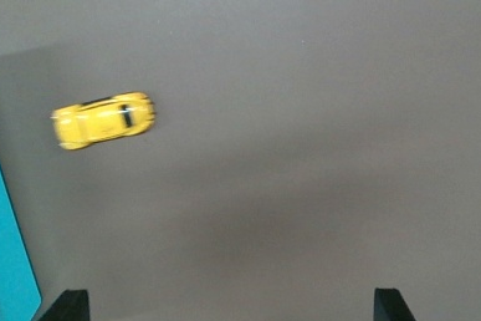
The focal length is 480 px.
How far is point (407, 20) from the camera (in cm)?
53.3
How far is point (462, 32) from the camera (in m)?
0.54
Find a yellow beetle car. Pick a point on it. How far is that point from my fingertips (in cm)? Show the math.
Where the fingertips would meet: pixel (233, 297), depth: about 16.4 cm
Yellow beetle car: pixel (126, 115), depth: about 53.9 cm
Forward = object depth - fingertip depth = 53.9 - 16.4 = 37.5 cm
Right of the fingertips: about -14.4 cm
Down from the fingertips: about -6.2 cm
Distance = sqrt(forward^2 + right^2 + down^2) = sqrt(37.5^2 + (-14.4)^2 + (-6.2)^2) = 40.6 cm
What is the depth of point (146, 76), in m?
0.54
